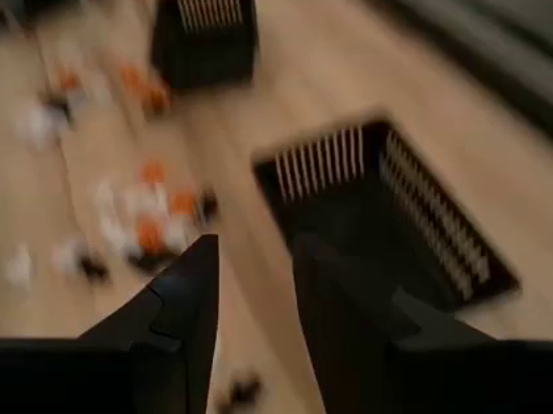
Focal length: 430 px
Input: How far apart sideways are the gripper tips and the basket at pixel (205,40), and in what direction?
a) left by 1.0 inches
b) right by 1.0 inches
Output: a
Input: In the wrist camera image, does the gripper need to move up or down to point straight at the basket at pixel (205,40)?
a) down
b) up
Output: b
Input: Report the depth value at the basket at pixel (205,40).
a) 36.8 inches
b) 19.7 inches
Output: b
